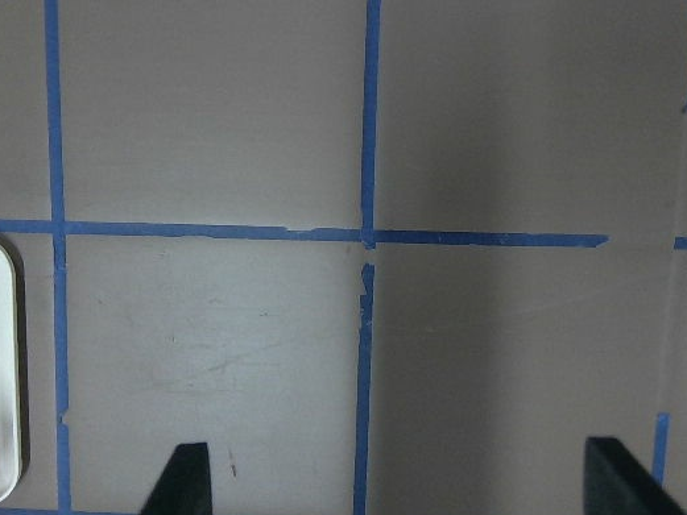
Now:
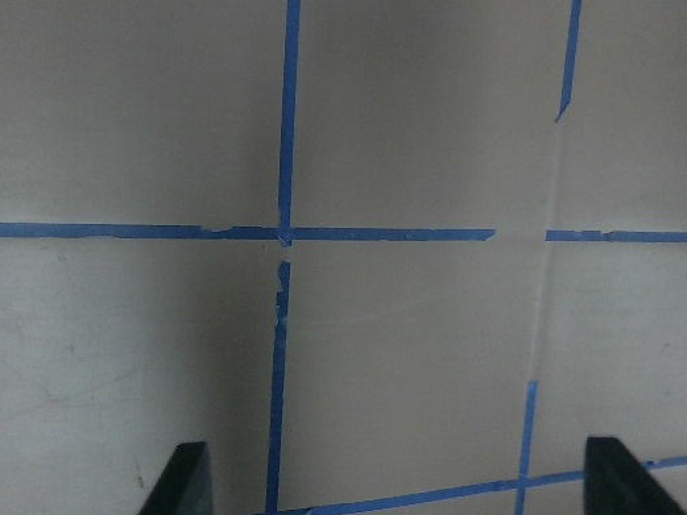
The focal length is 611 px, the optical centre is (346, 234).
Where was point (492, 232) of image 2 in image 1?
[604, 238]
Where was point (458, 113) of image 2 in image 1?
[558, 107]
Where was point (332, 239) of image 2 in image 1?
[418, 242]
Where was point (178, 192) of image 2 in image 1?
[265, 195]
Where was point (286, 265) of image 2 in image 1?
[370, 268]
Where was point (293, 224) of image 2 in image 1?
[376, 226]
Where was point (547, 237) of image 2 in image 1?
[677, 245]
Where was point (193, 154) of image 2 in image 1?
[278, 159]
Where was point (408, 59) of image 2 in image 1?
[498, 53]
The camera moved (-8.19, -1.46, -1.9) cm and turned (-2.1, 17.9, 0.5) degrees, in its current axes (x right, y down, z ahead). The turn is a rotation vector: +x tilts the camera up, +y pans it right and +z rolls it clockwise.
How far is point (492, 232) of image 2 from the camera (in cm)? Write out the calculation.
Match in image 1: (604, 238)
Lens distortion: small
With the camera's turn undone = (604, 238) rotated by (2.1, -17.9, -0.5) degrees = (399, 215)
Shift in x = 399 − 492 = -93 px
Pixels from centre = 399 − 346 = 53 px
Depth = (focal length × move right − pixels from centre × move ahead) / shift = (611 × (-8.19) − 53 × (-1.9)) / (-93) = (-5004.09 − (-100.7)) / (-93) = -4903.39 / (-93) = 52.7 cm
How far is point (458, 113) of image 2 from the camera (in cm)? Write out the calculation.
Match in image 1: (558, 107)
Lens distortion: small
With the camera's turn undone = (558, 107) rotated by (2.1, -17.9, -0.5) degrees = (359, 90)
Shift in x = 359 − 458 = -99 px
Pixels from centre = 359 − 346 = 13 px
Depth = (focal length × move right − pixels from centre × move ahead) / shift = (611 × (-8.19) − 13 × (-1.9)) / (-99) = (-5004.09 − (-24.7)) / (-99) = -4979.39 / (-99) = 50.3 cm
